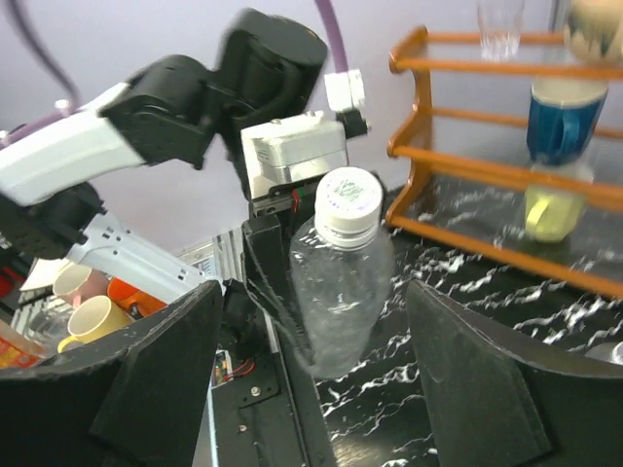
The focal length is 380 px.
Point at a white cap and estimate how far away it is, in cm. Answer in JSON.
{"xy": [348, 194], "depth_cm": 17.0}
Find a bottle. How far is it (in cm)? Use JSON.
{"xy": [341, 250], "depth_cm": 18.5}
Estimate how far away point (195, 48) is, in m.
0.613
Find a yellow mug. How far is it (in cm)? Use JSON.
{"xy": [98, 316], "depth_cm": 67.3}
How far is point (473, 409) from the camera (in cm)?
8.5
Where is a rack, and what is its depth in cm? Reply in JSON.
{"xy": [416, 53], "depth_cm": 59.4}
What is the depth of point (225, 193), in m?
0.801
